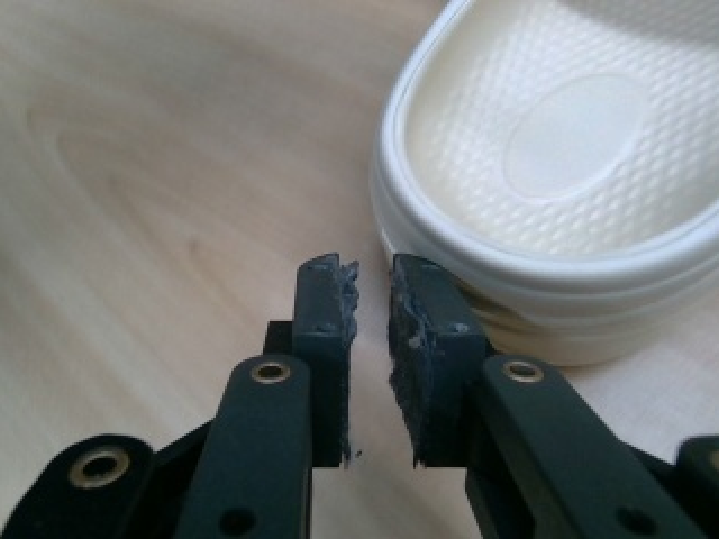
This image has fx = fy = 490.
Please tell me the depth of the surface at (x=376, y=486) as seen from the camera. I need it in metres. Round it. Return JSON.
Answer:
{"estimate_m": 0.12}
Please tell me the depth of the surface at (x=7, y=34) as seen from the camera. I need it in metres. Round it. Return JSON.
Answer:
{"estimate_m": 0.24}
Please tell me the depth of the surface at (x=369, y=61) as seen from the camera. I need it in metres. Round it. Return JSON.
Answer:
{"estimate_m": 0.19}
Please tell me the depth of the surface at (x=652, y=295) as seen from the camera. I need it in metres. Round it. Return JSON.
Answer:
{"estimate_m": 0.09}
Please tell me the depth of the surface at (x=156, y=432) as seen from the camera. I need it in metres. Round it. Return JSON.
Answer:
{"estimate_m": 0.14}
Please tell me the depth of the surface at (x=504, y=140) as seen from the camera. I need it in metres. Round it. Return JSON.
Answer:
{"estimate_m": 0.13}
